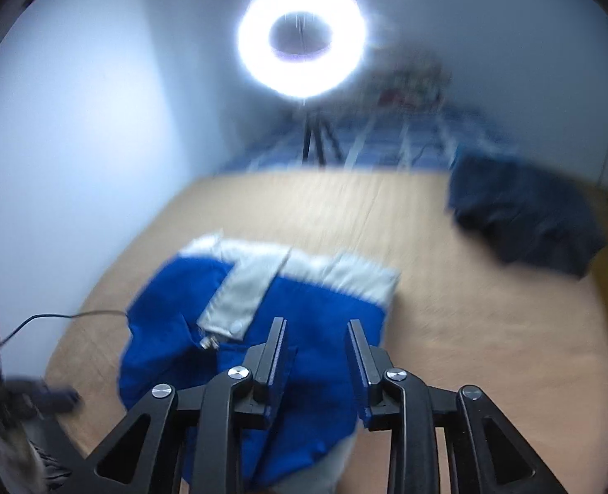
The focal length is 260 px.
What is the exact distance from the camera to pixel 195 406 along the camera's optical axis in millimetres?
61

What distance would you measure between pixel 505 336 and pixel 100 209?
2.885 feet

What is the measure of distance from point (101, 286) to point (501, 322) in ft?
2.60

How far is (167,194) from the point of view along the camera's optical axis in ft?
2.40

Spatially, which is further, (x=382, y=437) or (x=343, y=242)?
(x=343, y=242)

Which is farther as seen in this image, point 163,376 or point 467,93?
point 467,93

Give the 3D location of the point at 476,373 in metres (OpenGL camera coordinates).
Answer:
(0.192, -0.141, -0.210)

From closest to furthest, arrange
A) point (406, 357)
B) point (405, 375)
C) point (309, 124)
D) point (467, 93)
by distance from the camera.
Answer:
point (405, 375) → point (406, 357) → point (309, 124) → point (467, 93)

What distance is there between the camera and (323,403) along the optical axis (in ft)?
0.56

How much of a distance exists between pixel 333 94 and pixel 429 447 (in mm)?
1190

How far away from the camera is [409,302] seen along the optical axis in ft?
0.98

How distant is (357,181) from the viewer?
506 mm

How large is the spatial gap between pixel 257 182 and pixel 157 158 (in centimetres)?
38.1

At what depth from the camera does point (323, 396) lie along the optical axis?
17.3 centimetres

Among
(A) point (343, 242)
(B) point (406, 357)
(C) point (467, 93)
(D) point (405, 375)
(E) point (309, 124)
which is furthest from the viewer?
(C) point (467, 93)

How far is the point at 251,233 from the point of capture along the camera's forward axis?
46.2 cm

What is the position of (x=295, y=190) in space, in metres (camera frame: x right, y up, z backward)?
(-0.018, 0.120, -0.530)

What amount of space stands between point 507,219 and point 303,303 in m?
0.32

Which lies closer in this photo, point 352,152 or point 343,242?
point 343,242

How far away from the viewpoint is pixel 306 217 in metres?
0.46

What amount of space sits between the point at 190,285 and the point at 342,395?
0.22 m

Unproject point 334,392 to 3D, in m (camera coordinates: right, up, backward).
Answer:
(0.023, -0.112, -0.173)

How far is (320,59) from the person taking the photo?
486mm
